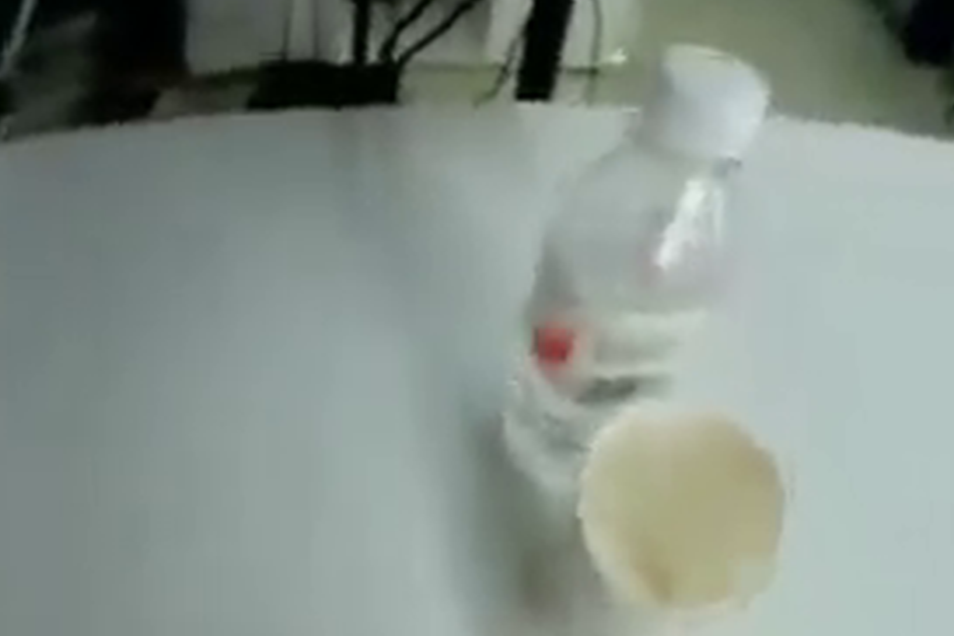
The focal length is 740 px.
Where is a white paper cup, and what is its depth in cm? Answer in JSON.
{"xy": [683, 501], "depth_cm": 22.1}
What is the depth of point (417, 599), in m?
0.258
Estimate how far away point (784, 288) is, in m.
0.401
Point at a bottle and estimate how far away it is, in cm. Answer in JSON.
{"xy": [637, 249], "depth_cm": 20.1}
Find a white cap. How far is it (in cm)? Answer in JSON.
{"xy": [707, 106], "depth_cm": 17.3}
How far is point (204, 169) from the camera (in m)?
0.386
